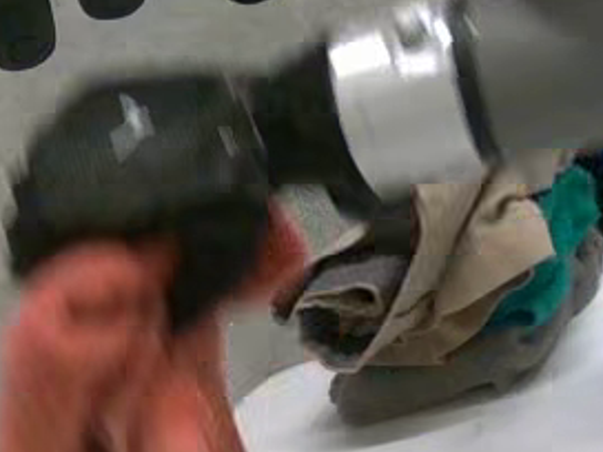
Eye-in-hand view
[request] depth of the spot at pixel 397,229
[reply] 61.8 cm
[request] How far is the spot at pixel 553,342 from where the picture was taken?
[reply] 64.8 cm
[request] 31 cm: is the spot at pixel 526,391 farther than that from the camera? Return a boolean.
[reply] true
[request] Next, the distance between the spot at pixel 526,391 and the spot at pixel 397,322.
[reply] 10.7 cm
